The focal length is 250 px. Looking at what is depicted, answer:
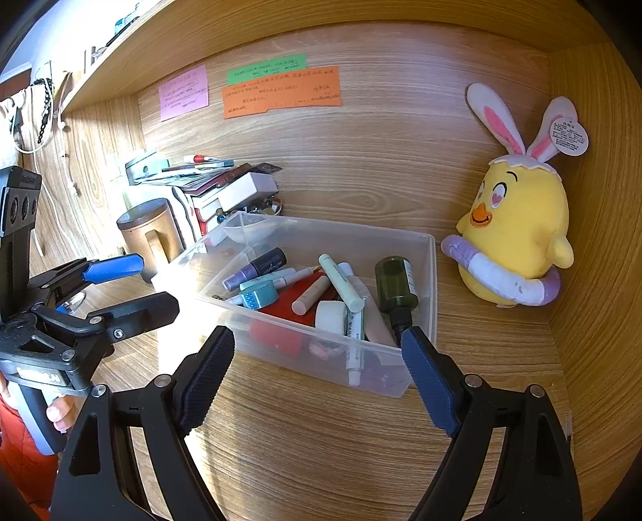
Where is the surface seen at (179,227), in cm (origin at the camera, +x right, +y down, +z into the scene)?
(-22.3, -6.5, 35.9)

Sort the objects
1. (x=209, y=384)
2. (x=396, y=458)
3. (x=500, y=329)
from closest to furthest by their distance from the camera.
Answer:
(x=209, y=384), (x=396, y=458), (x=500, y=329)

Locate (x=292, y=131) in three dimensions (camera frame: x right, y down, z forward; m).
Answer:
(-0.037, -0.213, 0.350)

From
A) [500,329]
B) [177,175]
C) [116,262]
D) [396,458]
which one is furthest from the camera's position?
[177,175]

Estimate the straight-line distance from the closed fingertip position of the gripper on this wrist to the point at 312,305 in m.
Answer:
0.115

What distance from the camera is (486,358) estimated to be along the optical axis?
7.74 inches

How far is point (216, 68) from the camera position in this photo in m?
0.305

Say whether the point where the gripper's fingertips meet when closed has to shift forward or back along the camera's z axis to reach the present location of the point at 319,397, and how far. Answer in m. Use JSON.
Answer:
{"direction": "forward", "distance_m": 0.064}

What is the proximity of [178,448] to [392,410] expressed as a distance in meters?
0.182

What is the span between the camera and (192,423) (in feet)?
0.193

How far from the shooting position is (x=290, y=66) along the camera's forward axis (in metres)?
0.283

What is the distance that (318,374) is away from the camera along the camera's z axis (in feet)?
0.662

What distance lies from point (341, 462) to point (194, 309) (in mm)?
186

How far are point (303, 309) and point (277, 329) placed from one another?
6.2cm

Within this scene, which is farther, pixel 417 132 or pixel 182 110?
pixel 182 110

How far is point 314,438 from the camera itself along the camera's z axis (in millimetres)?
161

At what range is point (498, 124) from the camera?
20.8 centimetres

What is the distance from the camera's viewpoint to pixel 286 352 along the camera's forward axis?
0.195m

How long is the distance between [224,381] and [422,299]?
8.13 inches

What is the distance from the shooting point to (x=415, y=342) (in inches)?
3.62

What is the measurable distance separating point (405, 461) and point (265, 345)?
0.496 ft

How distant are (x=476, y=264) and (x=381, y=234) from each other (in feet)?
0.363

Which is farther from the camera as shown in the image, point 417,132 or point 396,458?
point 417,132

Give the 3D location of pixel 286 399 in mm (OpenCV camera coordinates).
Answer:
(-25, 115, 193)

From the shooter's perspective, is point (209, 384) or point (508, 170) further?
point (508, 170)

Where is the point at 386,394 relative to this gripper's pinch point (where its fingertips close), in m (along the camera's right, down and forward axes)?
(0.058, 0.071, 0.054)

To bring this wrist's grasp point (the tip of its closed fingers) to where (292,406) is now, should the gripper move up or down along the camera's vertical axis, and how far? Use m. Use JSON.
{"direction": "down", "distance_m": 0.083}
